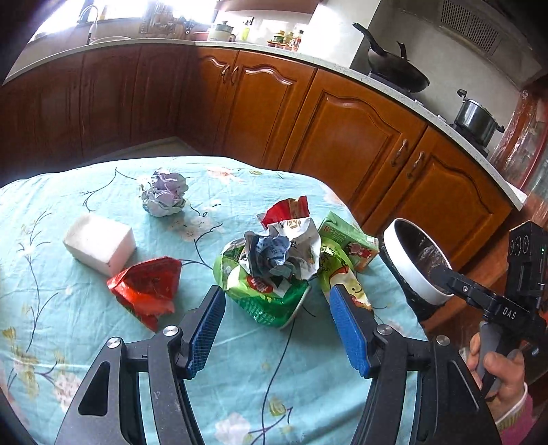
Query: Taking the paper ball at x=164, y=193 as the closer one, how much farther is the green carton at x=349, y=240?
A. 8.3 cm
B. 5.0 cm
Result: B
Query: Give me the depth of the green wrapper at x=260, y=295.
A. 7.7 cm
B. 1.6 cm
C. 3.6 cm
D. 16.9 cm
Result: D
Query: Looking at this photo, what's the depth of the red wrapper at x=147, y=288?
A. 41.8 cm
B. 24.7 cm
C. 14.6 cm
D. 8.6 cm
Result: C
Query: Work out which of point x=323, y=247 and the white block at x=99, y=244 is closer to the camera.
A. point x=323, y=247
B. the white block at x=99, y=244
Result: B
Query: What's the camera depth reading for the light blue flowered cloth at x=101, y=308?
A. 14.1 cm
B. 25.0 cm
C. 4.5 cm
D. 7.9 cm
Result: A
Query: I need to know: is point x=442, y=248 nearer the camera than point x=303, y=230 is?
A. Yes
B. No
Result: B
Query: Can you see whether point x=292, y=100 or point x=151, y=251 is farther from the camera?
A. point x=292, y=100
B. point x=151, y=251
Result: A
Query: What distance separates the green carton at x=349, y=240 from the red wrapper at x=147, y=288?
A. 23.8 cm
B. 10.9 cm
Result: A
